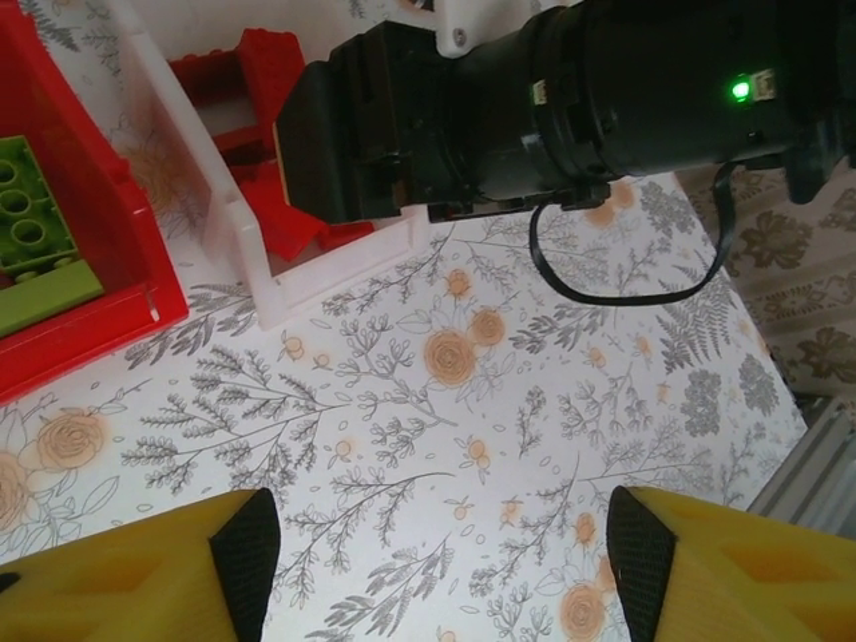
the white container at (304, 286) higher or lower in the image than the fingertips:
higher
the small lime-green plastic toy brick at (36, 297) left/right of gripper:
left
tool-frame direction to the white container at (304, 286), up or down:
down
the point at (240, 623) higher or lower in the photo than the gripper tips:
lower
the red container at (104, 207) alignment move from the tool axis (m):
left by 0.16, up by 0.01
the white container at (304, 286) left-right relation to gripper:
left
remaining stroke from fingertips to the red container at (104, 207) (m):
0.17
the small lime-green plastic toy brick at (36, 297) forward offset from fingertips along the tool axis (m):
0.14
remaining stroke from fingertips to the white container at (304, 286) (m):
0.20
